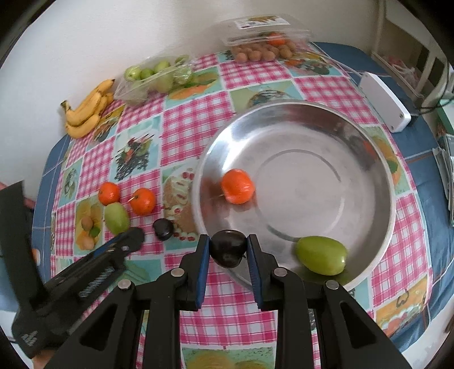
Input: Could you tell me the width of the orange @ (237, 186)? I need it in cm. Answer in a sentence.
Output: To fit around the orange @ (237, 186), the fingers should spread 3.1 cm.
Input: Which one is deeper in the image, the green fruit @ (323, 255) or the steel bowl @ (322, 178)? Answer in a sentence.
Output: In this photo, of the steel bowl @ (322, 178) and the green fruit @ (323, 255), the more distant one is the steel bowl.
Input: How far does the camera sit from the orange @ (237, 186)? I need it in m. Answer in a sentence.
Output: In camera coordinates, the orange @ (237, 186) has a depth of 0.171 m.
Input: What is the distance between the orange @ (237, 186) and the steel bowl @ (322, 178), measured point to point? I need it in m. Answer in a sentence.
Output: Between the orange @ (237, 186) and the steel bowl @ (322, 178), the distance is 0.104 m.
